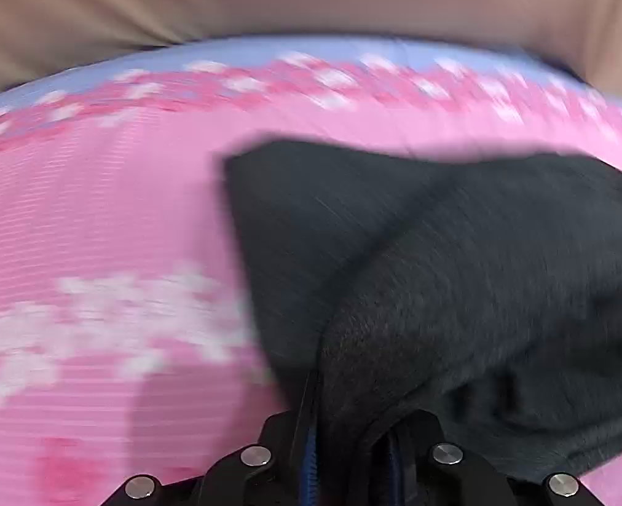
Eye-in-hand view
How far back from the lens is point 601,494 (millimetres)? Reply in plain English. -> It's about 110 mm away.
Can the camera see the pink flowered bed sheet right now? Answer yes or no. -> Yes
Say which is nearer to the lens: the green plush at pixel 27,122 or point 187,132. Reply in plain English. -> I don't see the green plush anywhere in the frame.
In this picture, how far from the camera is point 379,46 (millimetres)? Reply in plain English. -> 446 mm from the camera.
